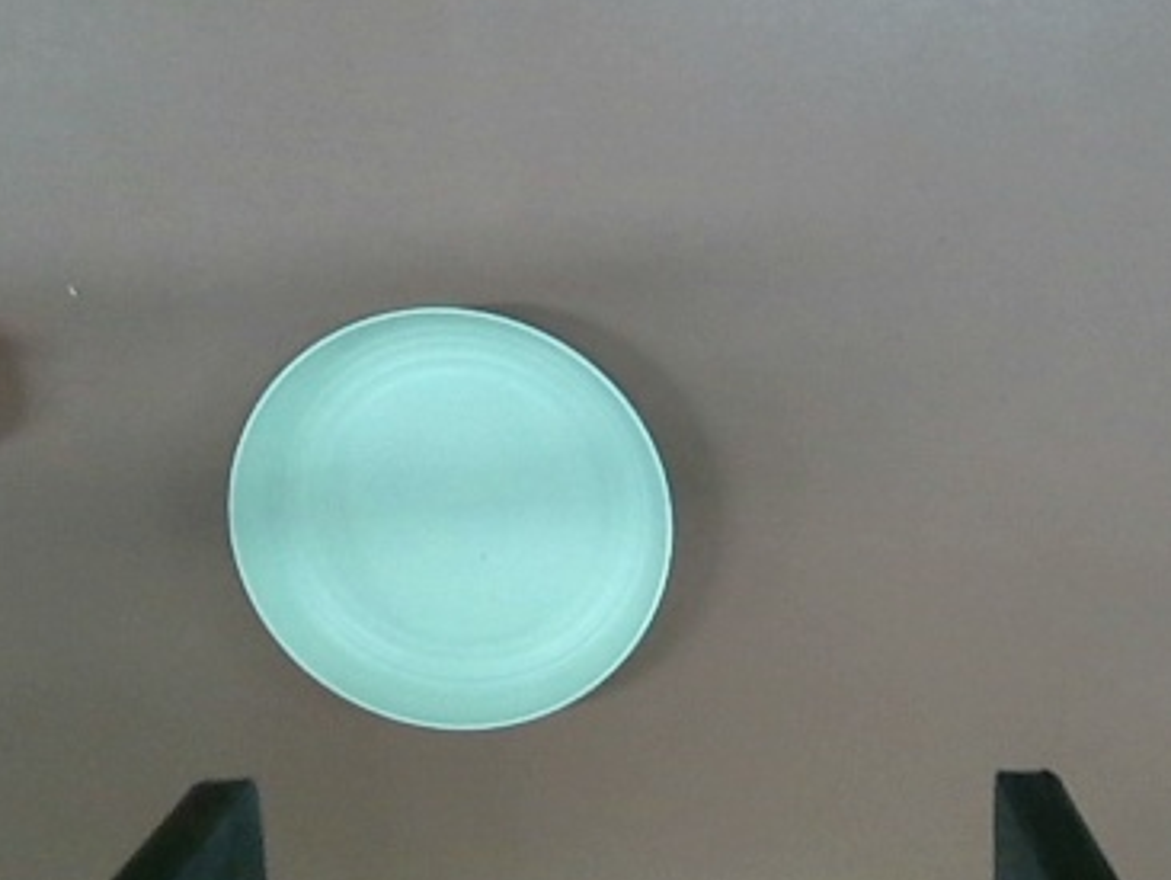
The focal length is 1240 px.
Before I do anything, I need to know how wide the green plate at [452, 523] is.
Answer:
Around 22.2 cm.
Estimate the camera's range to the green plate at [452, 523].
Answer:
Around 64.1 cm.
